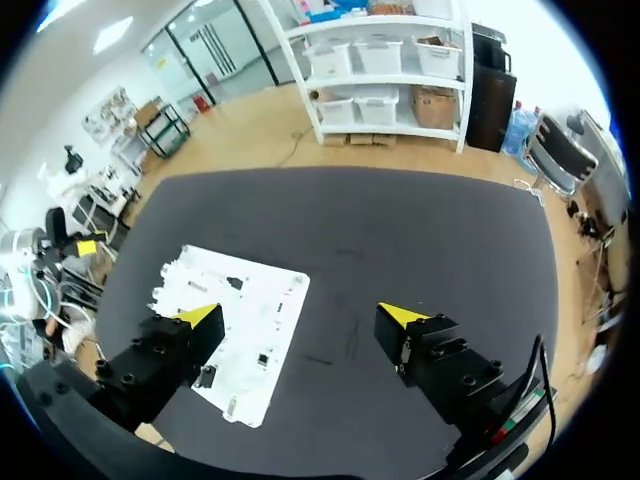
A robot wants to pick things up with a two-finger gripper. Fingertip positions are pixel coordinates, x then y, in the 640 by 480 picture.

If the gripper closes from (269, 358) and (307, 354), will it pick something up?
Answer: No

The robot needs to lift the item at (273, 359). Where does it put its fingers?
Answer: [[267, 345], [272, 376]]

